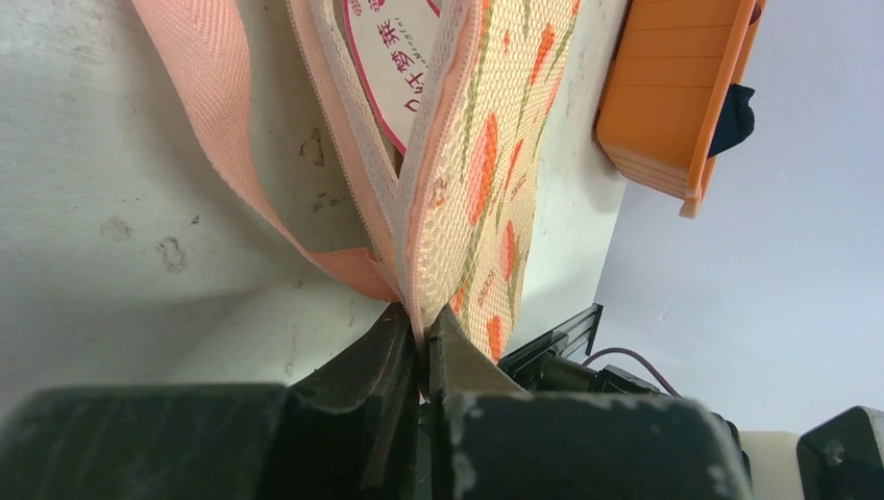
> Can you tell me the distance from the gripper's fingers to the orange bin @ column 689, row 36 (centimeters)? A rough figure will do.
About 38 cm straight-line.
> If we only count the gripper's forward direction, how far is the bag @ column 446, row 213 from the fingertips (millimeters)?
The bag @ column 446, row 213 is 15 mm ahead.
